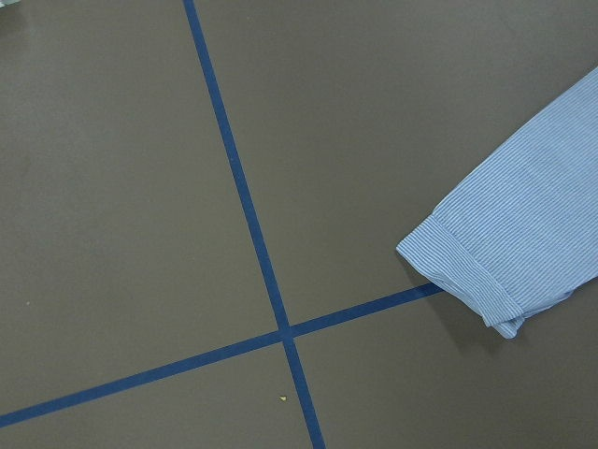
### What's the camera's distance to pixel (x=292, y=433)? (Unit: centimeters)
36.4

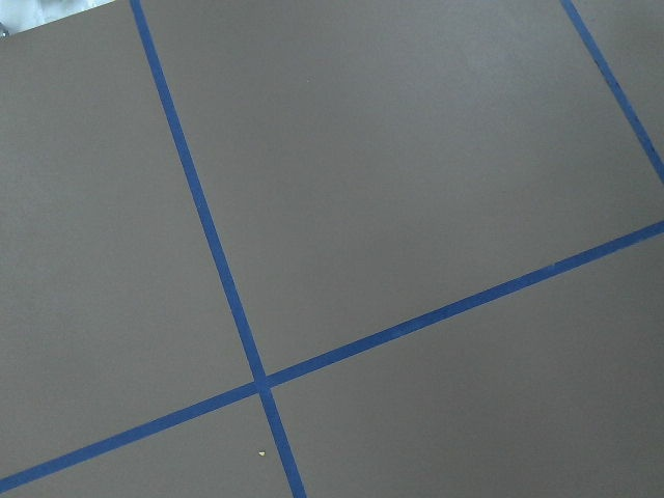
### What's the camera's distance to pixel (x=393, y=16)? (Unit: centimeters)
47.3

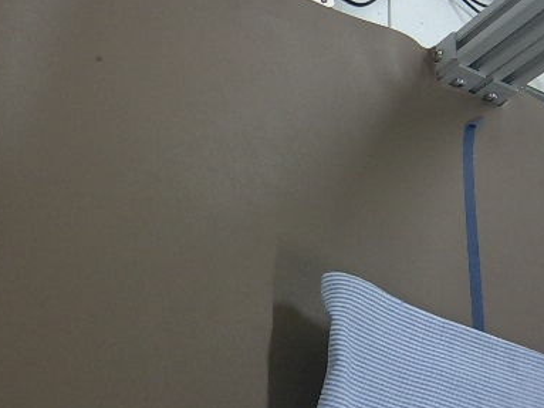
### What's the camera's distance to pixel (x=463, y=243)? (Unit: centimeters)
46.3

